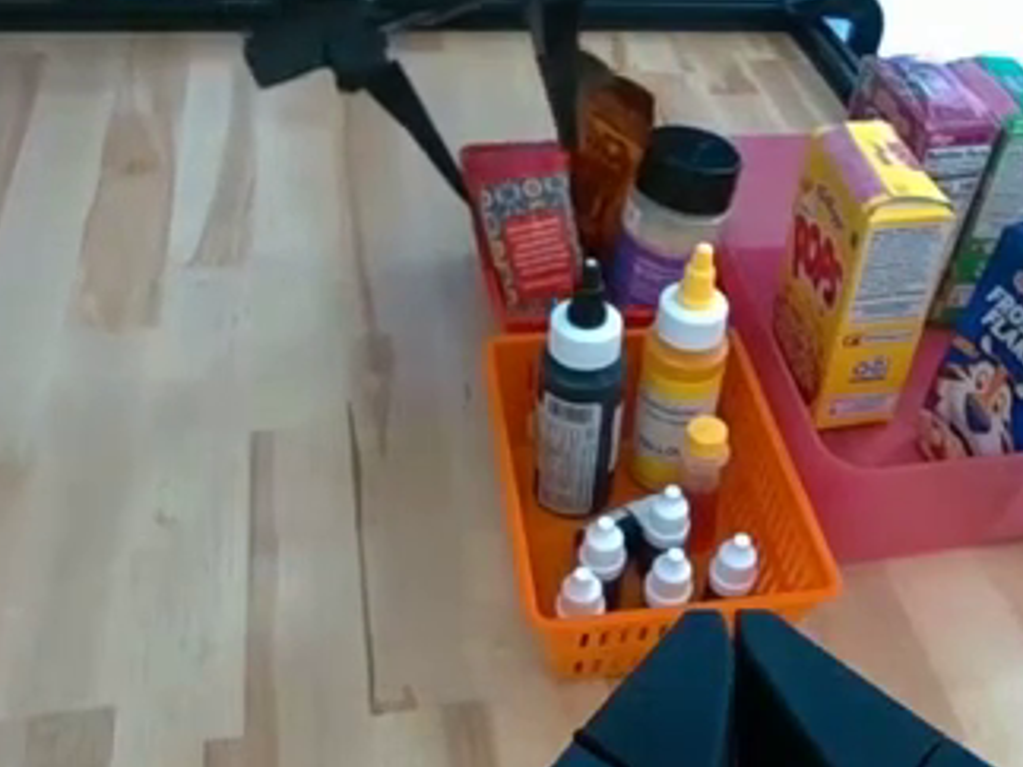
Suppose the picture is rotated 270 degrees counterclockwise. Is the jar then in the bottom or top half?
bottom
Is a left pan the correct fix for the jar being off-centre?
no
